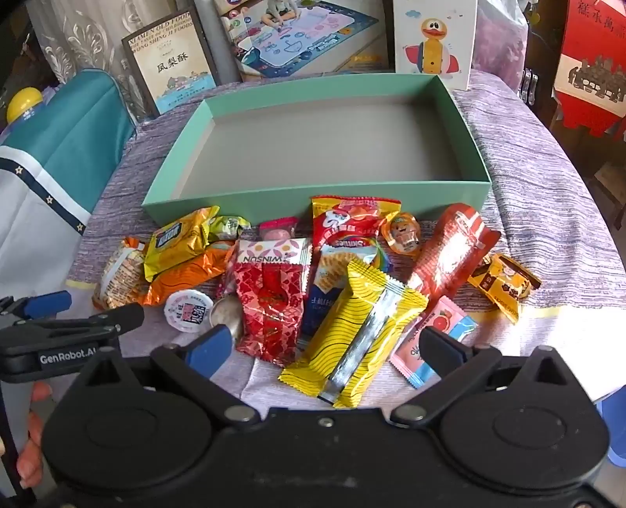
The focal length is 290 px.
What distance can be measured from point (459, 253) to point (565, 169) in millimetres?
248

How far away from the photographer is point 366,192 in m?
0.231

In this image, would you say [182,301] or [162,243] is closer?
[182,301]

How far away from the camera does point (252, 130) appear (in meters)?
0.390

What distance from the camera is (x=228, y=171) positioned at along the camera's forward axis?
35.0 centimetres

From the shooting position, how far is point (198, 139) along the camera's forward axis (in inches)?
15.36

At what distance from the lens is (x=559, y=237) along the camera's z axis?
22.2 cm

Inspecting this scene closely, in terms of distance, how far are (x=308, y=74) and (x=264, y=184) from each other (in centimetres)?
32.0

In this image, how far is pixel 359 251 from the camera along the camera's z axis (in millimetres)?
224

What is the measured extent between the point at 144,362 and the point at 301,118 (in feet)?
1.266

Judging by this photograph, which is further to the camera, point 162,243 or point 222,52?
point 222,52

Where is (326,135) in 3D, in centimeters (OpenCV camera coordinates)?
(0.2, -15.4, 35.1)

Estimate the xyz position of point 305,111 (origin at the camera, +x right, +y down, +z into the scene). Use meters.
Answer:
(-0.029, -0.212, 0.389)

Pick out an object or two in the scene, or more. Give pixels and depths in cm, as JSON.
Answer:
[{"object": "long red pouch", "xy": [450, 250], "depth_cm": 20.9}, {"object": "red patterned packet", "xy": [270, 309], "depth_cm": 21.4}, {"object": "small yellow-brown packet", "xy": [505, 285], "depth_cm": 19.6}, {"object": "yellow wavy-striped packet", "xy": [352, 332], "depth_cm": 19.1}, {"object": "pink sachet", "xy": [409, 350], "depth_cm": 19.4}]

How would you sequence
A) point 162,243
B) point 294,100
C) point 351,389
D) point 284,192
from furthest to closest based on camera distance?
point 294,100 → point 162,243 → point 284,192 → point 351,389

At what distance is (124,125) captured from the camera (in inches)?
19.87

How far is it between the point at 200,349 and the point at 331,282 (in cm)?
13.9

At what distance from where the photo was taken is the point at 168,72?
1.491 ft
